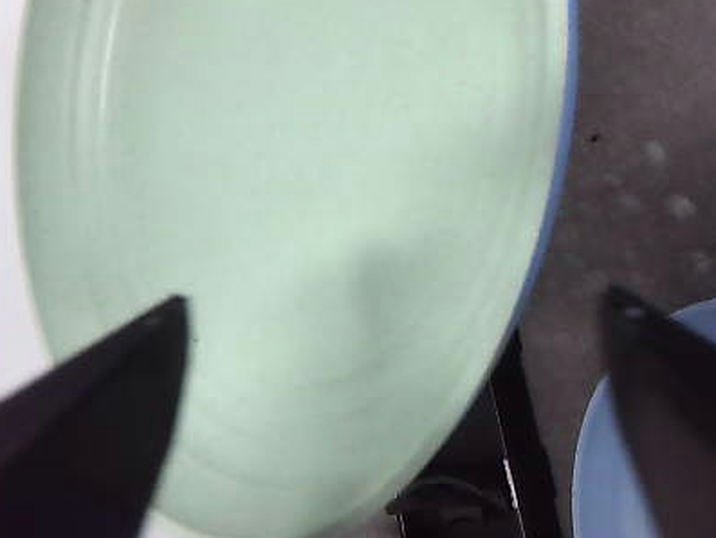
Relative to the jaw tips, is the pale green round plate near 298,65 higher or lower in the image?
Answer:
higher
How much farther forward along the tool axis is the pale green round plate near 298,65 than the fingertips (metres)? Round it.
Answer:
0.07 metres
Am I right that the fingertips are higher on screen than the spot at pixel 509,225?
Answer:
no
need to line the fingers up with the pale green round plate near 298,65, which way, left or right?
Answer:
left
